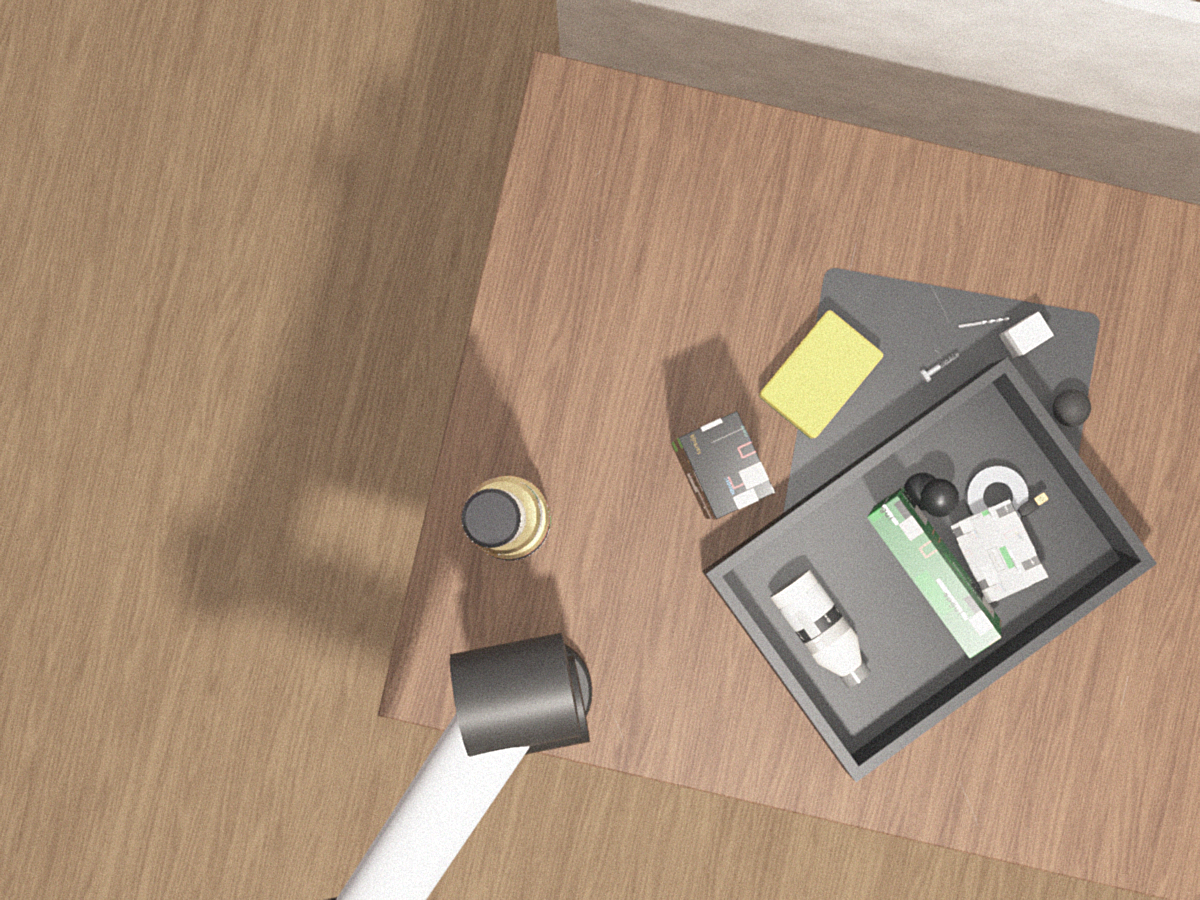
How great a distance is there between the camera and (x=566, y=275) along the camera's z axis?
6.135 ft

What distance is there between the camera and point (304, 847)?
2674mm

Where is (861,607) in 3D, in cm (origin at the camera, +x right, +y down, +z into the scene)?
(27.7, 16.7, 185.6)

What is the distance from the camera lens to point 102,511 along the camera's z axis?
2689 mm

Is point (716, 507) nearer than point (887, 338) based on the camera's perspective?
Yes

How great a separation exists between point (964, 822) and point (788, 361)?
0.52 m

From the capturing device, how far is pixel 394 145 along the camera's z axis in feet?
8.90

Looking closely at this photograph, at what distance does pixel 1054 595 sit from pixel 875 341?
32.9 cm

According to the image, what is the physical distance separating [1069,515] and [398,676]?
0.73 metres

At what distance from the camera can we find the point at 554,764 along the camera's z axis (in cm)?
268.1

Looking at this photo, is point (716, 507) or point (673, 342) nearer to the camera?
point (716, 507)

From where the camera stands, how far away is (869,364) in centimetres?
183.4

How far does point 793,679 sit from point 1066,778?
0.33m

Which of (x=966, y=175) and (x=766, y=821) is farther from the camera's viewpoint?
(x=766, y=821)

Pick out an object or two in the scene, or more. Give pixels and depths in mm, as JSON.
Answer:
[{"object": "box", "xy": [999, 551], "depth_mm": 1807}, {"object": "ball", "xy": [1071, 408], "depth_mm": 1829}]

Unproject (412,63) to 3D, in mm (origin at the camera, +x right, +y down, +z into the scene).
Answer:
(-291, -599, 2716)

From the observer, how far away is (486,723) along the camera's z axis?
1373mm

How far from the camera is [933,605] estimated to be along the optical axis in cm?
175.0
